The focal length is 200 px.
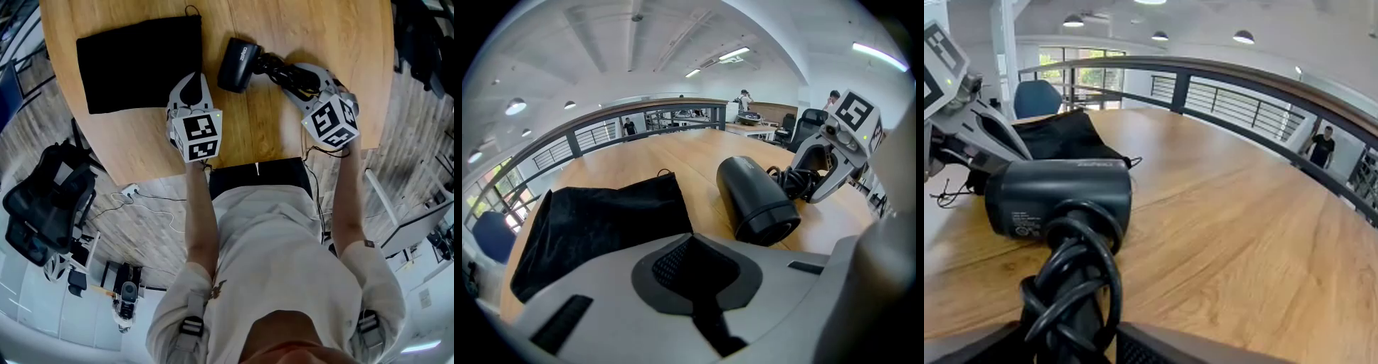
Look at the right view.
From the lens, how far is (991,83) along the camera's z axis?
12.509 feet

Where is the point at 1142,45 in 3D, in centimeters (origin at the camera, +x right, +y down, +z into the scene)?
(-0.2, -427.8, 612.9)

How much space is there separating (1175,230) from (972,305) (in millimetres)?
202

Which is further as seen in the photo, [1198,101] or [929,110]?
[1198,101]

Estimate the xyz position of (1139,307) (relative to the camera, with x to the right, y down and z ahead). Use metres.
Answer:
(-0.003, 0.089, 0.130)

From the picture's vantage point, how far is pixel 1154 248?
0.187 m

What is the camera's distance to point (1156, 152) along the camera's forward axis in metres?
0.414

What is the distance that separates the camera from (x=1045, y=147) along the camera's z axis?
0.327 metres

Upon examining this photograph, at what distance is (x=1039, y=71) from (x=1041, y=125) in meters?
2.589

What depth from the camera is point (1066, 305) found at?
0.267 feet

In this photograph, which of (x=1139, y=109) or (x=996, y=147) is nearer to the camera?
(x=996, y=147)

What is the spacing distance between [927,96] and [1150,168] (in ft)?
0.993

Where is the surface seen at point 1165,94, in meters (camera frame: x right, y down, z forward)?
(0.585, -2.988, 7.175)

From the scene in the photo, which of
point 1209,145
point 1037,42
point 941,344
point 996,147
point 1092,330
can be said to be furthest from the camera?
point 1037,42

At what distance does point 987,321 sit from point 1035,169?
0.380ft

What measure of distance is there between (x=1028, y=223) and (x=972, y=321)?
0.083 meters

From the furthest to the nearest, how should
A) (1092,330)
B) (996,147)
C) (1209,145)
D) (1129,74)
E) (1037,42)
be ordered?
(1129,74), (1037,42), (1209,145), (996,147), (1092,330)

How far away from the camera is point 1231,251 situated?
211 mm

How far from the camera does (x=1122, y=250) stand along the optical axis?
0.572 feet

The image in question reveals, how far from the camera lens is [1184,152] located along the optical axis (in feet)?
1.466

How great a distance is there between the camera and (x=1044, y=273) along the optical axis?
0.297ft

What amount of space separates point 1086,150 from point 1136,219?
0.165m

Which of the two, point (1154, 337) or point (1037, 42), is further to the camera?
point (1037, 42)
